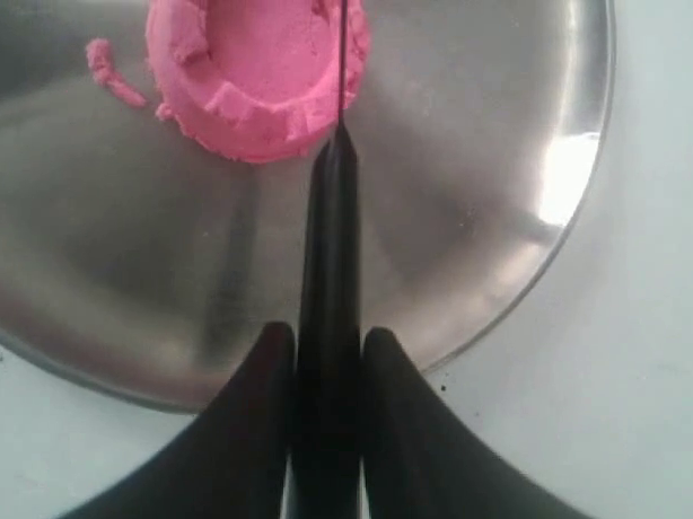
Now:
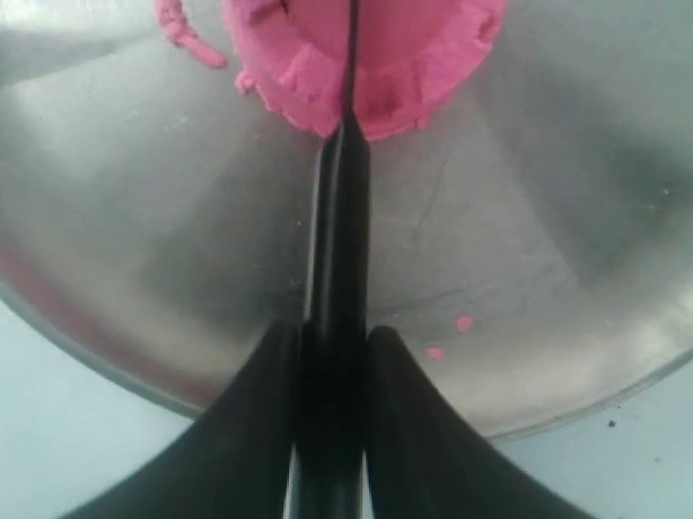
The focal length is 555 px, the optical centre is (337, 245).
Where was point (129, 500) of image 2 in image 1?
on the gripper
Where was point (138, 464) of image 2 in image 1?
[49, 466]
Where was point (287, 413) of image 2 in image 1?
on the gripper
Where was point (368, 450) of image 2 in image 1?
on the gripper
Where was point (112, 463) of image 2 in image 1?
[22, 468]
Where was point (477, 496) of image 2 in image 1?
on the gripper
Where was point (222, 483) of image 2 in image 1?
on the gripper
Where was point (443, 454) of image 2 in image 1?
on the gripper
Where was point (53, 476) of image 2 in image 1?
out of view
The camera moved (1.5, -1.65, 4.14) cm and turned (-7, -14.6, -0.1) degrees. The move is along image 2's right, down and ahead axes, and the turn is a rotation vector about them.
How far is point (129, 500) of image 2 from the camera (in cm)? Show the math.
In image 1: it moves with the camera, so can't triangulate
Depth by eye ≈ 6.1 cm
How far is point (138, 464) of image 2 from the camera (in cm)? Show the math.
In image 1: (49, 466)
Lens distortion: small
With the camera's turn undone = (49, 466) rotated by (7, 14.6, 0.1) degrees = (218, 375)
Parallax in y = 375 - 464 = -89 px
Pixels from centre = 375 - 245 = 130 px
Depth = (focal length * move down - pixels from centre * move ahead) / parallax = (555 * (-1.65) - 130 * 4.14) / (-89) = (-915.75 - 538.2) / (-89) = -1453.95 / (-89) = 16.3 cm
